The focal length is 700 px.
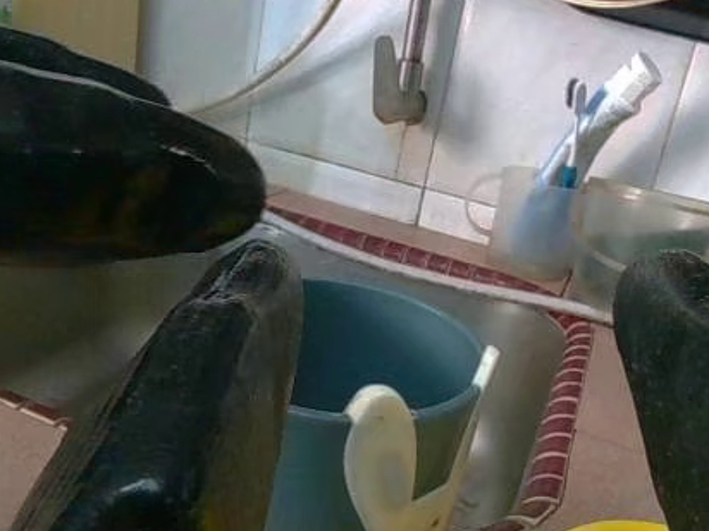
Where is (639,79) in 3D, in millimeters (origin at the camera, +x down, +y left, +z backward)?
(-131, -200, -471)

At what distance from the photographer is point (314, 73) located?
2.150 feet

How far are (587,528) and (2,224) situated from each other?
15.3cm

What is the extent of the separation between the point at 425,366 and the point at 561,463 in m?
0.14

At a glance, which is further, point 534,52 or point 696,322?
point 534,52

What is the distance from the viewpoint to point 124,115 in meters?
0.10

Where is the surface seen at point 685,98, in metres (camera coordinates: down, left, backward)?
(-0.133, -0.264, -0.534)

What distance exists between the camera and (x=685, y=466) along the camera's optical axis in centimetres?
7.7

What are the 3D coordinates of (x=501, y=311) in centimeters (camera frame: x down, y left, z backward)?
(3.5, -11.4, -53.2)

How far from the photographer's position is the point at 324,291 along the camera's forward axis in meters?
0.23

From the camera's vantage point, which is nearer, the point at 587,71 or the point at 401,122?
the point at 587,71

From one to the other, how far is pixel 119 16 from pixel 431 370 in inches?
22.15

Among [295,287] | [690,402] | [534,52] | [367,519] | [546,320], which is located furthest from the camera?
[534,52]

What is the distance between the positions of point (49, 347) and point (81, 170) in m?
0.53

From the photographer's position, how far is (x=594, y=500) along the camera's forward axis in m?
0.30

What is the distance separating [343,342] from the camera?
0.24 meters

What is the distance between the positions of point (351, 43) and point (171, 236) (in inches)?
21.92

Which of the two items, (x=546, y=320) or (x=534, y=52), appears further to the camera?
(x=534, y=52)

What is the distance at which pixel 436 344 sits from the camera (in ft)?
0.73

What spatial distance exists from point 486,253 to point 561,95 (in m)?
0.15

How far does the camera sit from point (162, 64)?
0.72m

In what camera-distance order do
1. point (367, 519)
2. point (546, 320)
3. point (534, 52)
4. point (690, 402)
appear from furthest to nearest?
point (534, 52), point (546, 320), point (367, 519), point (690, 402)

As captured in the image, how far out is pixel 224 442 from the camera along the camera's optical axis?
0.207 feet
